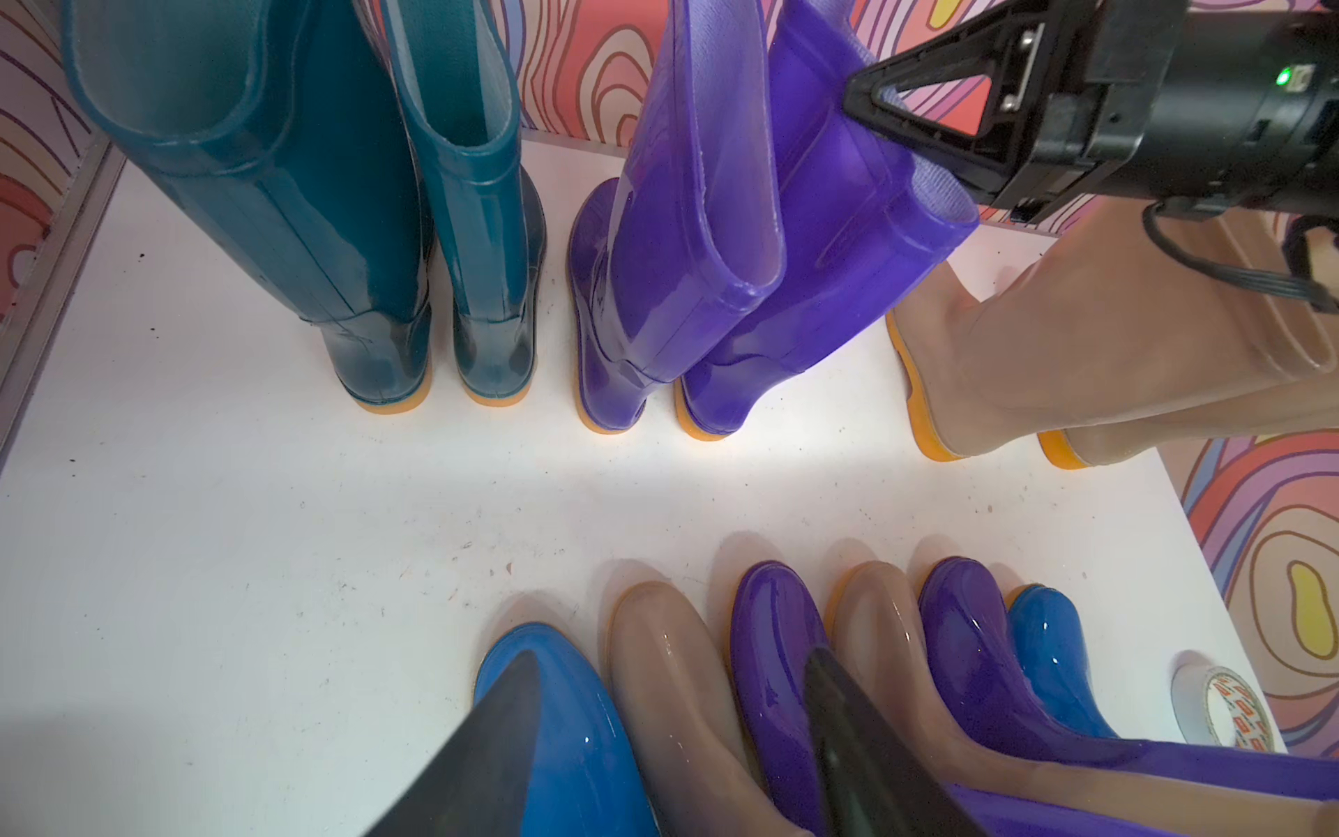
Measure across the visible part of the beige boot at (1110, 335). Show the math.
Actual size ≈ 14.4 cm
Edges: (1083, 221), (1130, 419)
Size in the image = √((1130 − 1083)² + (419 − 221)²) = 204 px
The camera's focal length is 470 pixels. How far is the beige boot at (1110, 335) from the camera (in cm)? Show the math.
Depth = focal length × actual size / size in the image = 470 × 14.4 / 204 = 33.2 cm
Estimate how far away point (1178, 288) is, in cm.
29.2
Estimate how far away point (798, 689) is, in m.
0.323
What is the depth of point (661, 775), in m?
0.290
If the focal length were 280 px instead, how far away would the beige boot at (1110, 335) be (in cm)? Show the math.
Depth = focal length × actual size / size in the image = 280 × 14.4 / 204 = 19.8 cm
